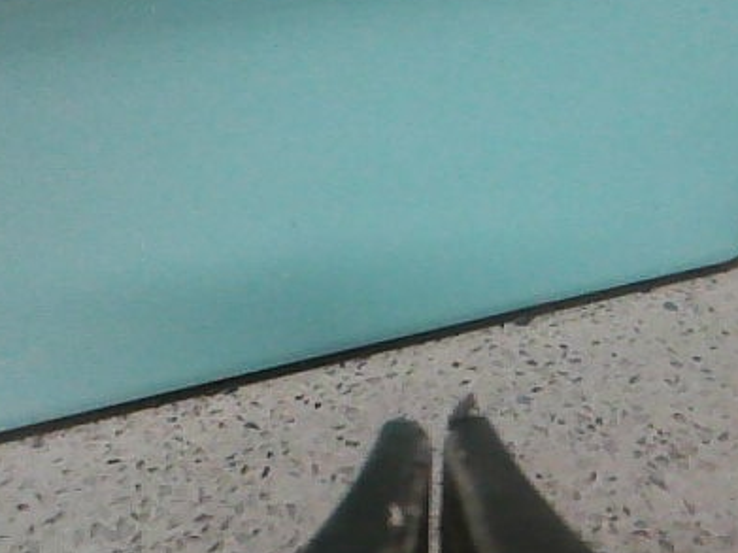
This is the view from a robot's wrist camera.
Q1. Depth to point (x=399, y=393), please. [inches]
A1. 7.7in

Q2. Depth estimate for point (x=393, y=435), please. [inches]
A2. 4.3in

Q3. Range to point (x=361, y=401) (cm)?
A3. 19.5cm

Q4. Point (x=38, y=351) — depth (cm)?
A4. 18.0cm

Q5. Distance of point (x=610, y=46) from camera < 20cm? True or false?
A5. true

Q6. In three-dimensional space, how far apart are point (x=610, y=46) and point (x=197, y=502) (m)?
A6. 0.115m

